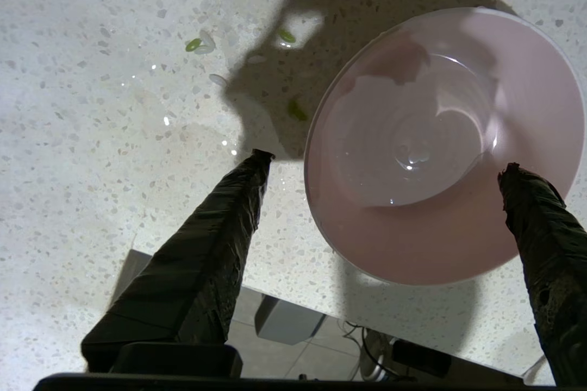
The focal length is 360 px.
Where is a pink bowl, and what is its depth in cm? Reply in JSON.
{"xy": [520, 108], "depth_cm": 16.6}
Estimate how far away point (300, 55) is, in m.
0.170
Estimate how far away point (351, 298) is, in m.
0.255
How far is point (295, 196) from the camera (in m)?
0.209
